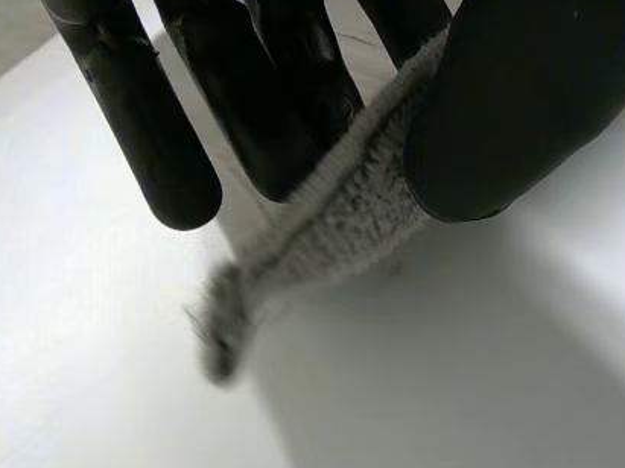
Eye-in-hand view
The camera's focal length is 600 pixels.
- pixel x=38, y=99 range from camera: 0.551 m
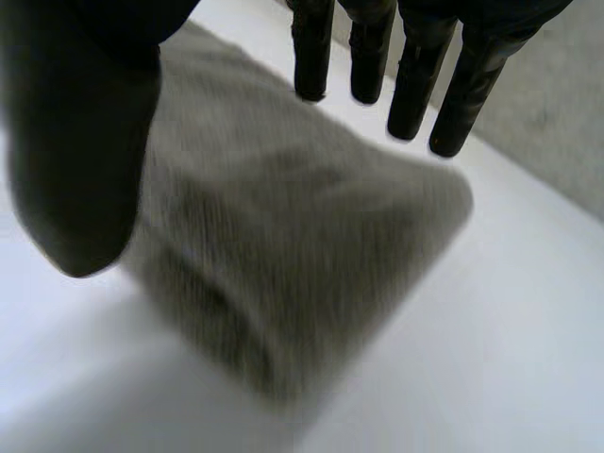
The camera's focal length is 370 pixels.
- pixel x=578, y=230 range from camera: 0.506 m
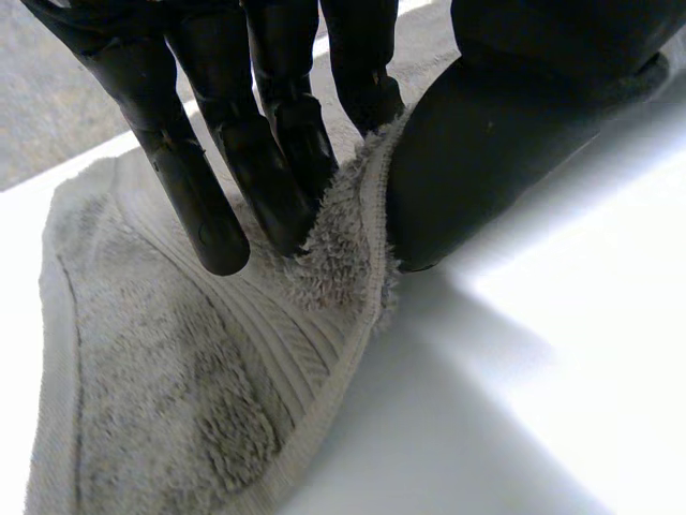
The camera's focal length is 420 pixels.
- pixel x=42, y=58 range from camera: 0.503 m
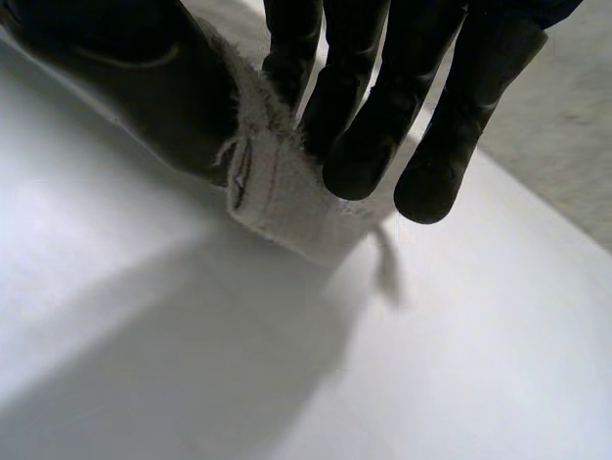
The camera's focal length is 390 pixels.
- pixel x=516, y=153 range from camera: 0.582 m
